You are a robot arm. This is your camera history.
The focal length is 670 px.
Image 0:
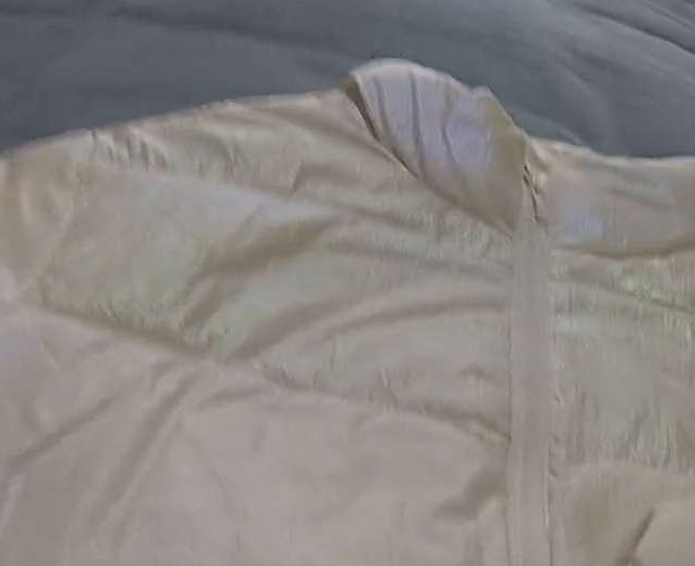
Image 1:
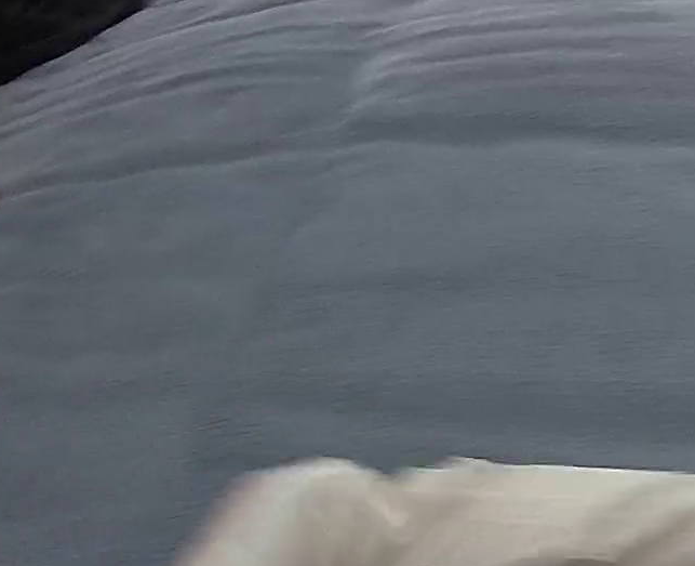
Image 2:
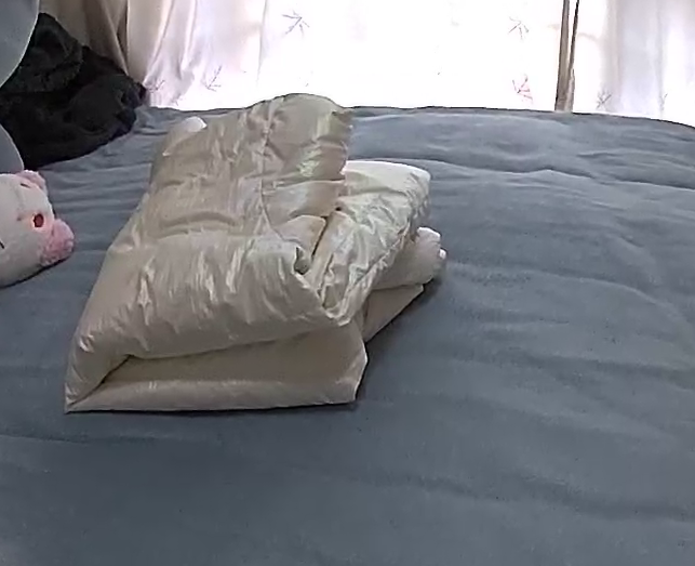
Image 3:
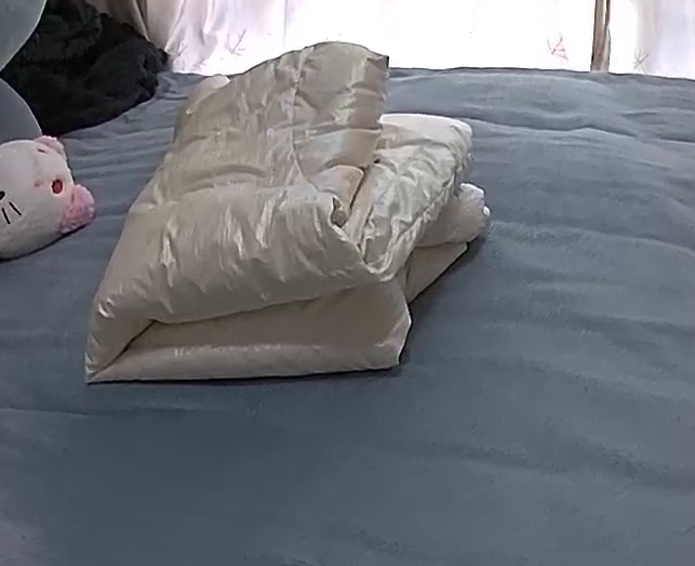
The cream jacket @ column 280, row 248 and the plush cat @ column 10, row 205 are 46.9 centimeters apart.
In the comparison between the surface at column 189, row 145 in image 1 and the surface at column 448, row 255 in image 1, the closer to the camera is the surface at column 448, row 255 in image 1.
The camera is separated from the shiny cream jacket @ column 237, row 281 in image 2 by 48.6 centimeters.
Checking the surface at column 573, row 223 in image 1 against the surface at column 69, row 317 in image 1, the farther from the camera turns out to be the surface at column 69, row 317 in image 1.
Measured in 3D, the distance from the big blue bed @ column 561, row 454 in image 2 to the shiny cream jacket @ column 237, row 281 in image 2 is 26.9 centimeters.
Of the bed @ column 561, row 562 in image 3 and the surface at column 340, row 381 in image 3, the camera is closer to the bed @ column 561, row 562 in image 3.
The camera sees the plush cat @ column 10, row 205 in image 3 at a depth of 73.0 centimeters.
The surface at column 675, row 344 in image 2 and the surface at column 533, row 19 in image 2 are 96.5 centimeters apart.
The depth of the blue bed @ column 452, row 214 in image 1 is 28.3 centimeters.
